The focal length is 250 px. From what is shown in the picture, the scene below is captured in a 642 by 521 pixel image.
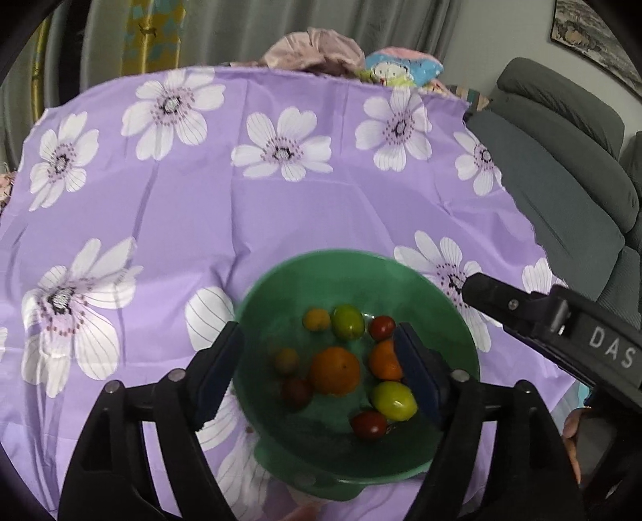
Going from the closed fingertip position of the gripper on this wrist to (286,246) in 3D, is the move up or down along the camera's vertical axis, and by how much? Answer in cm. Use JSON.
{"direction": "up", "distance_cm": 5.6}

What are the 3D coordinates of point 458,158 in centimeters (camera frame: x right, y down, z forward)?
(37.7, -28.7, 56.0)

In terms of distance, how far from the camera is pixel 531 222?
1.410ft

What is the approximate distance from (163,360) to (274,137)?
1.685 ft

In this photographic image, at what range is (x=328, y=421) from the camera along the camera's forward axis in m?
0.182

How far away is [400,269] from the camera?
0.241 metres

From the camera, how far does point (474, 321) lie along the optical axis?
1.033ft

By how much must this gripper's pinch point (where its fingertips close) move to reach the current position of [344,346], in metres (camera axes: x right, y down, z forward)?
(0.023, 0.051, 0.110)

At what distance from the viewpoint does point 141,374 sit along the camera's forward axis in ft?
0.564

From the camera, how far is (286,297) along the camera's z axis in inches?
9.02

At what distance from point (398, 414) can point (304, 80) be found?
610 mm

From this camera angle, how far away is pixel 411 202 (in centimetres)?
52.2

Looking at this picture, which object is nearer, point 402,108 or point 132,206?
point 132,206

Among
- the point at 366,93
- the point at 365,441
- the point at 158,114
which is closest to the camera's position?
the point at 365,441

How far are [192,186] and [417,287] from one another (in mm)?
392

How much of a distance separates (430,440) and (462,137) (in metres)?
0.723

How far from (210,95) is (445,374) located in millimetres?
607

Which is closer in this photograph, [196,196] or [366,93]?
[196,196]

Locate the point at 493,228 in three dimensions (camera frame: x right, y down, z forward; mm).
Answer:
(406, -81, 476)

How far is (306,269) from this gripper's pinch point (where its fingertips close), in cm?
10.1

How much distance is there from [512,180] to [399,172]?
32.6cm

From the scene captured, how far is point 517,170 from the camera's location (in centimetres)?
48.4

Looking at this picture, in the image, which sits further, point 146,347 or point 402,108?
point 402,108

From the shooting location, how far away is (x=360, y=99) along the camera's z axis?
0.515 metres

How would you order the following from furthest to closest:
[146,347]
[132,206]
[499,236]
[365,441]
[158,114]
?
[499,236], [158,114], [132,206], [146,347], [365,441]

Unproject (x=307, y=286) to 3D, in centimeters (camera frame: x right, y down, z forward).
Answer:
(-1.4, 2.4, 23.9)

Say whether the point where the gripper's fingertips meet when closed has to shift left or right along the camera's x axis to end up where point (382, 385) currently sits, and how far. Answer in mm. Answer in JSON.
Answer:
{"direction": "right", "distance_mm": 53}
